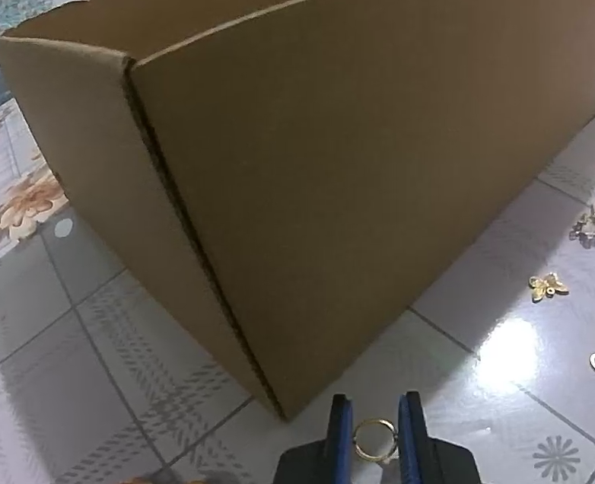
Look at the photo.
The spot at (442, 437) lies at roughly 12.4 centimetres from the camera.
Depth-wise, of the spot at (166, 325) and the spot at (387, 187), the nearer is the spot at (387, 187).
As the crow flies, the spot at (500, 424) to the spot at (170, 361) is 11.6 centimetres.
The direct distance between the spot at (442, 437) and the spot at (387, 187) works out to 7.5 centimetres.
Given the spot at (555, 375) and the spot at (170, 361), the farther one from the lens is the spot at (170, 361).
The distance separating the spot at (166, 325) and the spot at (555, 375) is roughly 14.4 centimetres.
